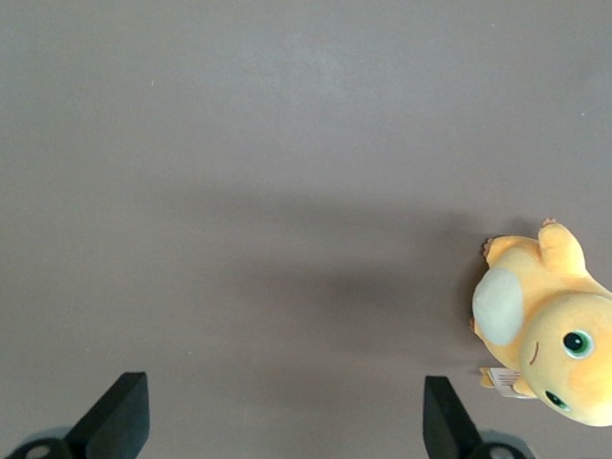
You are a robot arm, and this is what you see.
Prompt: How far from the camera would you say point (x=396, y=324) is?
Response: 62.5 cm.

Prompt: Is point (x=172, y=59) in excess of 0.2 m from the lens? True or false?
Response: True.

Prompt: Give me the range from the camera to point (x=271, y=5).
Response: 53.9 cm.

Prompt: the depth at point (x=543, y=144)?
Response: 56.3 cm.

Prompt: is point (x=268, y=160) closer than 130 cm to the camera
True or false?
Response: True.

